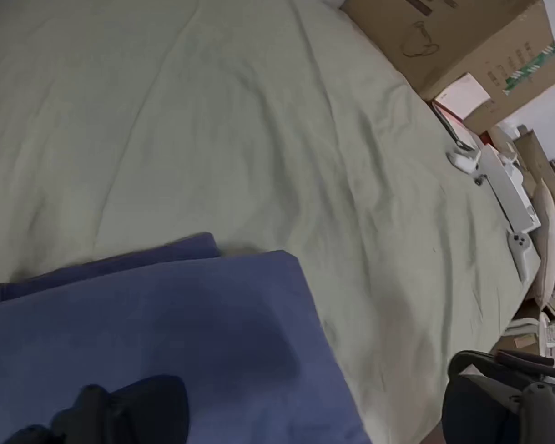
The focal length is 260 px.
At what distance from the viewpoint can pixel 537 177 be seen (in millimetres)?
991

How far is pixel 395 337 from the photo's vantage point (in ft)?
0.671

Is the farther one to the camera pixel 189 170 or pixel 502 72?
pixel 502 72

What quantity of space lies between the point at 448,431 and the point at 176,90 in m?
0.325

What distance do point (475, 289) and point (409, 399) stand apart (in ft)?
0.732

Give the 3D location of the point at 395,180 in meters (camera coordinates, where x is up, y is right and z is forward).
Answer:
(0.058, 0.153, 0.317)

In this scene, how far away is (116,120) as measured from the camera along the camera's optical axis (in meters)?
0.198

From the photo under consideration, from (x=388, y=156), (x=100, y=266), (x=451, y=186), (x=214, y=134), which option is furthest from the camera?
(x=451, y=186)

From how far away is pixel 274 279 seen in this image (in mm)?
159

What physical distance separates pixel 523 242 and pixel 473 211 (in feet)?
0.742

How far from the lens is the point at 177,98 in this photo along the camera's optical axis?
0.771 ft

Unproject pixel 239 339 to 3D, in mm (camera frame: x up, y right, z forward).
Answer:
(-62, -22, 129)

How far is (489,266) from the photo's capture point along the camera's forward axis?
0.353 metres

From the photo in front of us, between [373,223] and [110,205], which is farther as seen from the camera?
[373,223]

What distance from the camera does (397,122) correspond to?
415 millimetres

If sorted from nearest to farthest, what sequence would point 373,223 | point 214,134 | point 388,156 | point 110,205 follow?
point 110,205 → point 214,134 → point 373,223 → point 388,156

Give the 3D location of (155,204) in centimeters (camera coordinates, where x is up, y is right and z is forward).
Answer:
(1.5, -9.0, 18.0)

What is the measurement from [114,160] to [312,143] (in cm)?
19.6

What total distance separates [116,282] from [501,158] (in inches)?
35.63

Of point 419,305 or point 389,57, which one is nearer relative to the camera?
point 419,305

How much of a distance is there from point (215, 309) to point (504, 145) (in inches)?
55.13

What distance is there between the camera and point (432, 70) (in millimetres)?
562

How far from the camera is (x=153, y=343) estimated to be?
11.2cm
